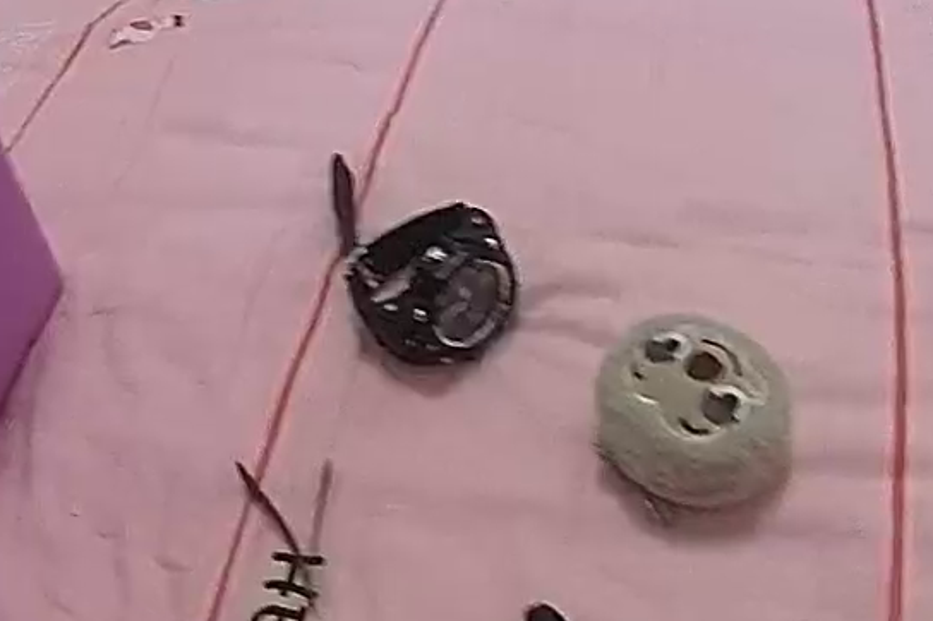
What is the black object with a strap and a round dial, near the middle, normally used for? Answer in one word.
Timekeeping
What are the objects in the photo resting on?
A pink cloth with red lines
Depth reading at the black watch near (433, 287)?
16.1 inches
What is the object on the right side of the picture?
It is a rounded grey-beige object with a face-like pattern of dark spots on it.
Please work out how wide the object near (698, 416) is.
2.7 inches
